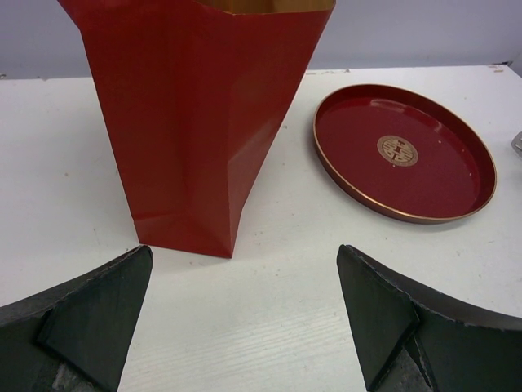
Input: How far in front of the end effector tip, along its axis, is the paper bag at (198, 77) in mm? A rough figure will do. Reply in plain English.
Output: Still 129 mm.
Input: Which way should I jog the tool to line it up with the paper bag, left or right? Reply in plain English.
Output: Left, no doubt.
